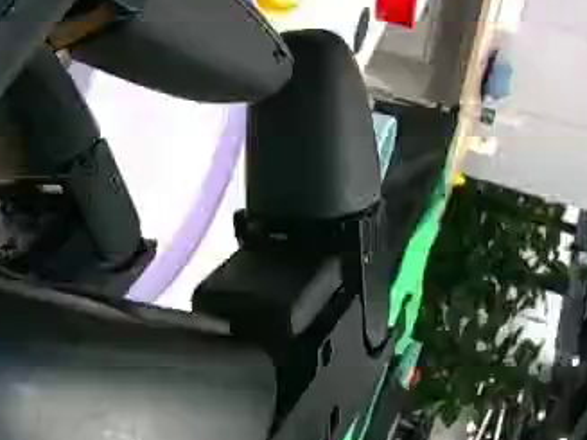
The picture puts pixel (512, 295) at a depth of 439cm.
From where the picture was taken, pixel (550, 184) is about 267cm away.
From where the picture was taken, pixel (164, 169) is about 39cm away.
